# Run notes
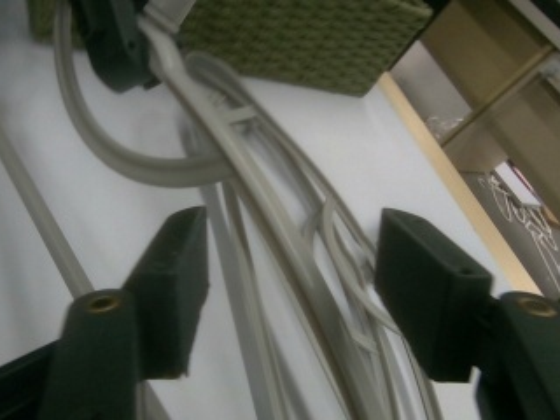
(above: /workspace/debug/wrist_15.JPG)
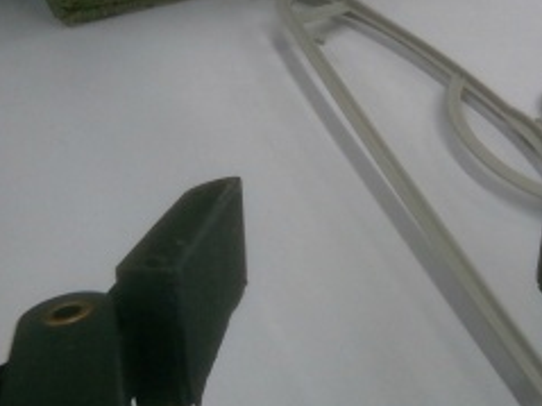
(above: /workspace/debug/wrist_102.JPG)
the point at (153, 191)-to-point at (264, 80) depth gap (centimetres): 5.3
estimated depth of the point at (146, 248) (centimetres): 7.7
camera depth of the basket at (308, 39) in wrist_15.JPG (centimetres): 39.4
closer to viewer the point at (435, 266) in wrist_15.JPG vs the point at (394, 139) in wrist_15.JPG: point at (435, 266) in wrist_15.JPG
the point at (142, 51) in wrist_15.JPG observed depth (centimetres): 10.9
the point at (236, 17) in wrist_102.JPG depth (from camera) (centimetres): 35.6
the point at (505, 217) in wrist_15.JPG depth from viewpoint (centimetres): 208.0
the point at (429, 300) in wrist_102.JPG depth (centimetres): 21.6
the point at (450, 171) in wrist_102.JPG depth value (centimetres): 26.2
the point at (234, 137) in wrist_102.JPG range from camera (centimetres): 28.2
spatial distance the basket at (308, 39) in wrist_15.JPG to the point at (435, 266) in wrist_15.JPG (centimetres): 36.7
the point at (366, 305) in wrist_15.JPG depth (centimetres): 28.7
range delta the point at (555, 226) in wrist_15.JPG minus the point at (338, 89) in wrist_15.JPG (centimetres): 180.5
